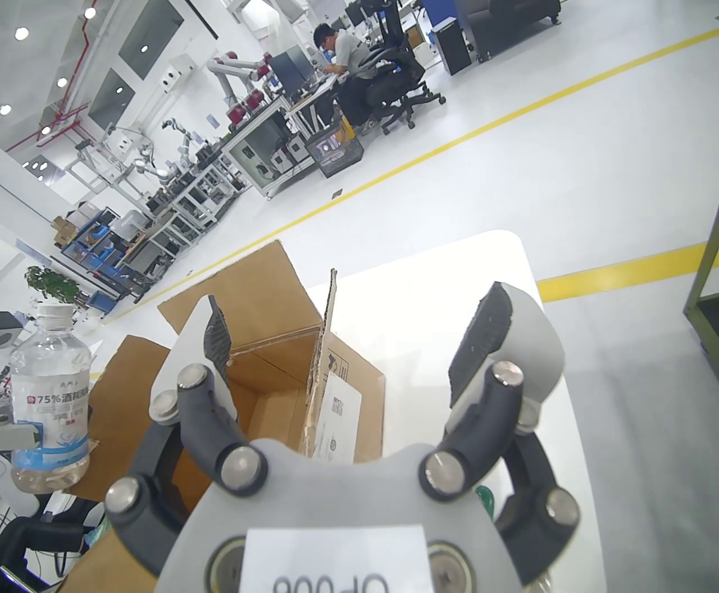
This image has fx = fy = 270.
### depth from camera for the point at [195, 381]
Roughly 8 cm.

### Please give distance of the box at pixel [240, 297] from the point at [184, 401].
Around 31 cm.

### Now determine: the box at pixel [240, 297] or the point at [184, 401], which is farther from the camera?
The box at pixel [240, 297] is further away.

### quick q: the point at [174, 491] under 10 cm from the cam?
Yes

